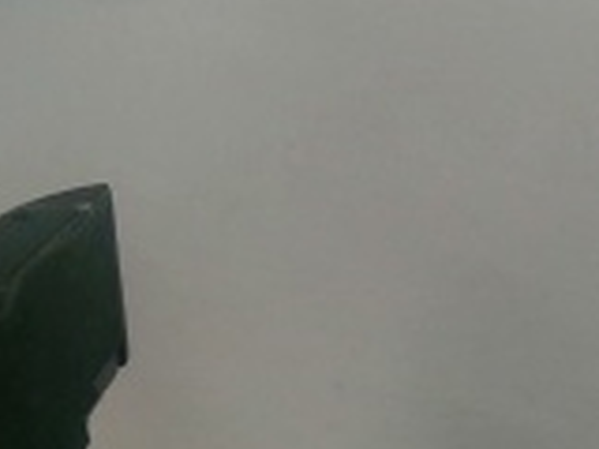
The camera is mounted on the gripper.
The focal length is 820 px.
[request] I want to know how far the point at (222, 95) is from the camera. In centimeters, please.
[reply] 20.0 cm
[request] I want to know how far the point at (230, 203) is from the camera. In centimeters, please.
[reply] 18.5 cm
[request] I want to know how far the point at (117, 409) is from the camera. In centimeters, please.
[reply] 16.6 cm
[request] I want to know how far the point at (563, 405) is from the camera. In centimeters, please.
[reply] 15.7 cm
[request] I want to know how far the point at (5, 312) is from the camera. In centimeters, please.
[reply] 7.5 cm
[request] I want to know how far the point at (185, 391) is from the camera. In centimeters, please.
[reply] 16.6 cm
